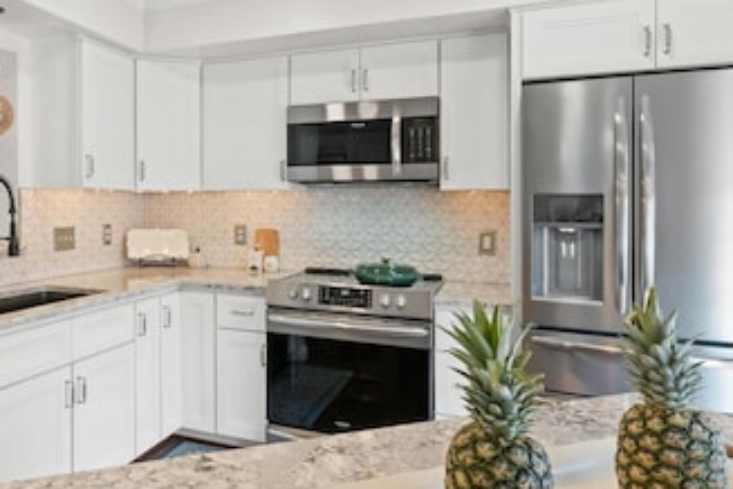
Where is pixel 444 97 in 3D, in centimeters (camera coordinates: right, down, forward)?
(37, -76, 332)

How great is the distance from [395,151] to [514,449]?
8.65 ft

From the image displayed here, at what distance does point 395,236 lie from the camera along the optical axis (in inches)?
148

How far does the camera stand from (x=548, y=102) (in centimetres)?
281

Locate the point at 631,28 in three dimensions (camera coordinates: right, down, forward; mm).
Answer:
(1051, -906, 2828)

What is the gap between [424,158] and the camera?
3.33 metres

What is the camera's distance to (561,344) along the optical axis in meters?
2.83

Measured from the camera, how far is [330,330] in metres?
3.16

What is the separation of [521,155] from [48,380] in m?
2.20

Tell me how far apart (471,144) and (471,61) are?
419 millimetres

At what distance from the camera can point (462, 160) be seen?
3.32 metres

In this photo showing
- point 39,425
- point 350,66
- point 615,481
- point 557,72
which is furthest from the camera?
point 350,66

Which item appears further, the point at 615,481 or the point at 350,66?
the point at 350,66

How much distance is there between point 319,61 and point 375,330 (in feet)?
4.91

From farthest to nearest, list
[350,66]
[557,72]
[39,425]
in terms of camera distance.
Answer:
[350,66] → [557,72] → [39,425]

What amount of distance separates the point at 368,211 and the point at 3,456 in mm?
2315

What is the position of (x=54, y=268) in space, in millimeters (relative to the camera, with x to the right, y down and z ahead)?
(-1747, 141, 3267)

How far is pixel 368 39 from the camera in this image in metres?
3.37

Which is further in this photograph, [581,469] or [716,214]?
[716,214]

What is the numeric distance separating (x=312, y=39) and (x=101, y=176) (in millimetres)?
1348

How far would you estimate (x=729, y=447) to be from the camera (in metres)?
1.36

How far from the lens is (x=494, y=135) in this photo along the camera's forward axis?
3.28 m

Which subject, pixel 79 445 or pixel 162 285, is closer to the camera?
pixel 79 445
